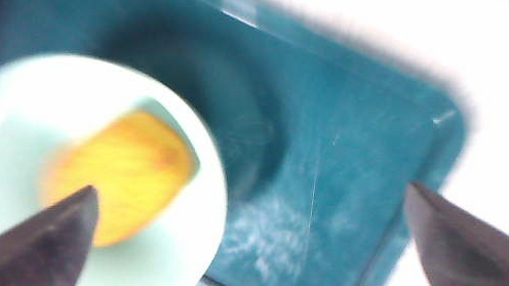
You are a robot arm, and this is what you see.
How far in front of the end effector tip, along its axis, is the bowl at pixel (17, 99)?
Looks like 9 cm.
left or right of the jaws: the plate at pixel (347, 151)
It's right for the plate.
The bowl is to the right of the end effector, true?
No.
In a straight line, how far is the yellowish fruit from the fingertips?
Around 10 cm, I'd say.
With 20 cm more along my pointing direction, would I still be short of the plate?
No.
